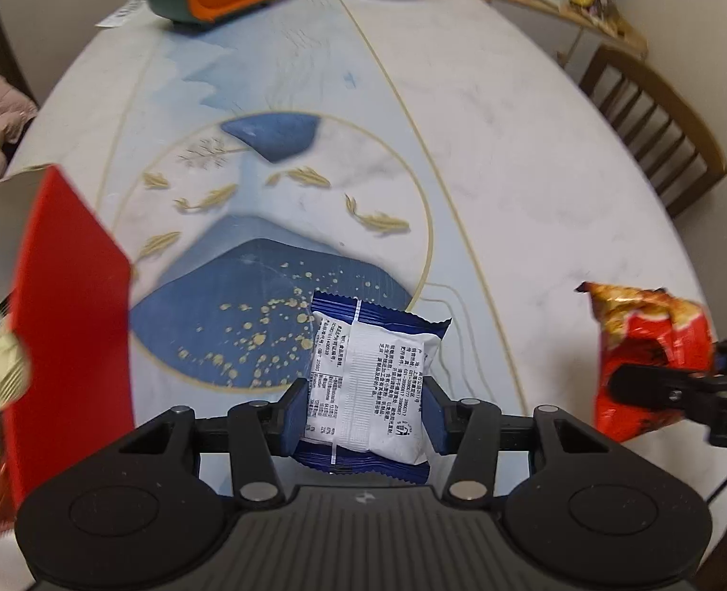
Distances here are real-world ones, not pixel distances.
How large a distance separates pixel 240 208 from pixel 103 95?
0.989ft

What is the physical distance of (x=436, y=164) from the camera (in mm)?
279

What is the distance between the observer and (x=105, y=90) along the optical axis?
11.88 inches

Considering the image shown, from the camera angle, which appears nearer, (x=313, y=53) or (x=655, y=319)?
(x=655, y=319)

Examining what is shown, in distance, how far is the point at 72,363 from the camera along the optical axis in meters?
0.125

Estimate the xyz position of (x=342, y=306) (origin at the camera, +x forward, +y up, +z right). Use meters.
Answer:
(0.152, -0.005, -0.009)

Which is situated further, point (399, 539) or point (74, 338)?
point (74, 338)

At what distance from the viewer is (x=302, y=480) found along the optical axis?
0.545ft

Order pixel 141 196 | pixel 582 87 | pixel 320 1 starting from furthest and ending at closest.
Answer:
pixel 582 87 > pixel 320 1 > pixel 141 196

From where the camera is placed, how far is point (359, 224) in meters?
0.245

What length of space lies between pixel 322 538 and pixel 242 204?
23.6cm

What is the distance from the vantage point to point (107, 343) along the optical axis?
16.4 cm

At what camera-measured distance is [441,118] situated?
0.307m

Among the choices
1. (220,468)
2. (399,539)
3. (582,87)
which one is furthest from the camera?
(582,87)

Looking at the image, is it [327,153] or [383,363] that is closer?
[383,363]

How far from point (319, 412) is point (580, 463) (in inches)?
3.99

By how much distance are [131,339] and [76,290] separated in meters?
0.064

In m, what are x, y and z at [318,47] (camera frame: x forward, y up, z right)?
(0.350, 0.297, -0.054)

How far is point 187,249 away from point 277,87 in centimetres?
19.7

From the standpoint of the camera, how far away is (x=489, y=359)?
21.4cm

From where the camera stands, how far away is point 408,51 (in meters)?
0.362

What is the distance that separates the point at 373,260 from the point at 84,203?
0.186 meters

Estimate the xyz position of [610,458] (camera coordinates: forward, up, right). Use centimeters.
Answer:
(5.9, -3.6, 5.5)
